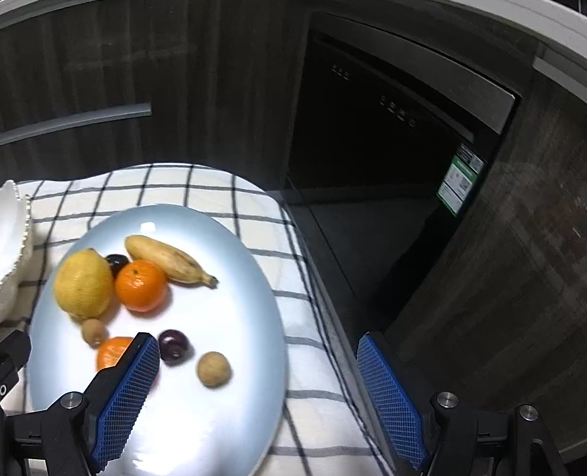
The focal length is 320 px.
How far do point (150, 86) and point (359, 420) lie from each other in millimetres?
833

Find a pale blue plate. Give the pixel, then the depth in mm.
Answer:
(201,460), 180 mm

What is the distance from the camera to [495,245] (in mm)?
318

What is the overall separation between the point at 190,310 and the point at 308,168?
639 millimetres

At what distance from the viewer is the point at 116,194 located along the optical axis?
375mm

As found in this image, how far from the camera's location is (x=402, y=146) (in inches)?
18.29

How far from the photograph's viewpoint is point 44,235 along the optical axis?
30.5 cm

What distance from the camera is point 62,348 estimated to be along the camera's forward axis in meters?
0.213

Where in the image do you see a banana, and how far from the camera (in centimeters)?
(166,259), 27.9 centimeters

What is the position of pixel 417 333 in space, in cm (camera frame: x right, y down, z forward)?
(20.9, 15.5, 47.8)

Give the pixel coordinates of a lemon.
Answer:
(84, 283)

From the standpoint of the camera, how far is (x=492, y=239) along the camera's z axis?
32.2 cm

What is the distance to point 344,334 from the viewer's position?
0.748m

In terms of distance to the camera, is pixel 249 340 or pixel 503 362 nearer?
pixel 249 340

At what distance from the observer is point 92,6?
47.5cm

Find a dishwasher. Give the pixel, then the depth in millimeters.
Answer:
[396, 114], 457 millimeters

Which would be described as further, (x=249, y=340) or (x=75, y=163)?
(x=75, y=163)

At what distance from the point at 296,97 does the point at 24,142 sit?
2.643 feet

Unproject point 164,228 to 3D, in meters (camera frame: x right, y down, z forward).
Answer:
(-0.144, -0.011, 0.331)

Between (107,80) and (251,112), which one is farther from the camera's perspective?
(251,112)

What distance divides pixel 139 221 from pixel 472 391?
0.486 meters
